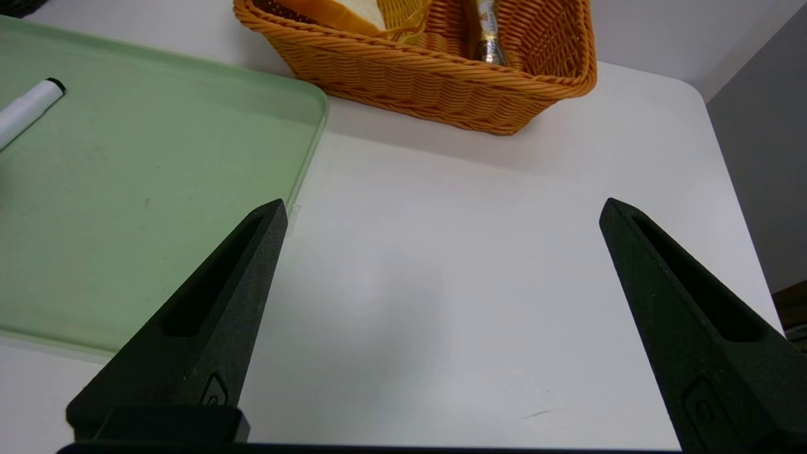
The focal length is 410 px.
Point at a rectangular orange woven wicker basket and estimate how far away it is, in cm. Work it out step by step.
Position in the image: (418, 81)
Edges: (290, 67), (596, 67)
Size in the image = 596 - 290 = 306 px
Physical size ~ 26.0 cm
Distance from the camera = focal length * physical size / size in the image = 410 * 26.0 / 306 = 34.8 cm
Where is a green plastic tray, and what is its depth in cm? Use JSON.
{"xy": [174, 139], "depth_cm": 34.1}
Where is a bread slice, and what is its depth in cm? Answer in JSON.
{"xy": [360, 19], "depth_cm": 33.0}
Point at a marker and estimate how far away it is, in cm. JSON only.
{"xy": [29, 106], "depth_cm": 32.4}
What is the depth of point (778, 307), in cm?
71.3
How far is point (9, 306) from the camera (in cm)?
25.6
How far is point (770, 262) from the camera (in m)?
0.730
